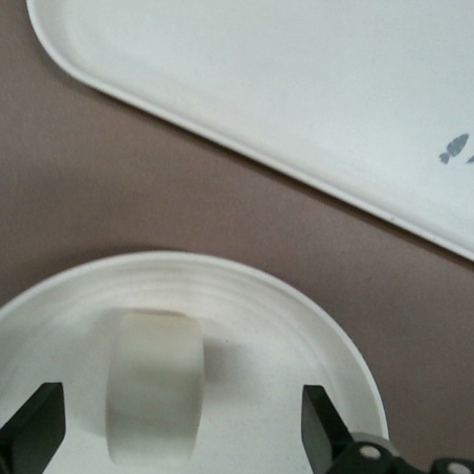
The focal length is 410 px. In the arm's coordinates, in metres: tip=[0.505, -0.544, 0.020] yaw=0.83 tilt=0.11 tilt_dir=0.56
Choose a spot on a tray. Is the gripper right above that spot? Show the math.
Tray: at (320, 95)
Going straight down, the gripper lands at: (182, 408)
Error right in the picture: about 0.062 m
Error up in the picture: about 0.127 m
Picture right, in the arm's axes = (cos(yaw), sin(yaw)) = (cos(0.83), sin(0.83)) = (0.675, 0.738)
Picture up, in the arm's axes = (-sin(yaw), cos(yaw)) = (-0.738, 0.675)
Move = error right * picture right + error up * picture up = 0.062 * (0.675, 0.738) + 0.127 * (-0.738, 0.675) = (-0.052, 0.131) m
Goal = tip + move = (0.505, -0.544) + (-0.052, 0.131) = (0.453, -0.413) m
Length of the move = sqrt((-0.052)^2 + 0.131^2) = 0.141 m
Lined up (within 0.02 m)? 0.141 >= 0.02, so no
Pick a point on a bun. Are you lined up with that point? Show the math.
Bun: at (152, 388)
Going straight down, the gripper lands at: (182, 408)
Error right in the picture: about -0.011 m
Error up in the picture: about 0.017 m
Picture right, in the arm's axes = (cos(yaw), sin(yaw)) = (cos(0.83), sin(0.83)) = (0.675, 0.738)
Picture up, in the arm's axes = (-sin(yaw), cos(yaw)) = (-0.738, 0.675)
Move = error right * picture right + error up * picture up = -0.011 * (0.675, 0.738) + 0.017 * (-0.738, 0.675) = (-0.020, 0.003) m
Goal = tip + move = (0.505, -0.544) + (-0.020, 0.003) = (0.485, -0.541) m
Length of the move = sqrt((-0.020)^2 + 0.003^2) = 0.02022 m
Lined up (within 0.02 m)? 0.02022 >= 0.02, so no
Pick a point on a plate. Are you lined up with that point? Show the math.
Plate: at (26, 346)
Going straight down, the gripper lands at: (182, 408)
Error right in the picture: about -0.064 m
Error up in the picture: about 0.024 m
Picture right, in the arm's axes = (cos(yaw), sin(yaw)) = (cos(0.83), sin(0.83)) = (0.675, 0.738)
Picture up, in the arm's axes = (-sin(yaw), cos(yaw)) = (-0.738, 0.675)
Move = error right * picture right + error up * picture up = -0.064 * (0.675, 0.738) + 0.024 * (-0.738, 0.675) = (-0.061, -0.031) m
Goal = tip + move = (0.505, -0.544) + (-0.061, -0.031) = (0.444, -0.575) m
Length of the move = sqrt((-0.061)^2 + (-0.031)^2) = 0.068 m
Lined up (within 0.02 m)? 0.068 >= 0.02, so no
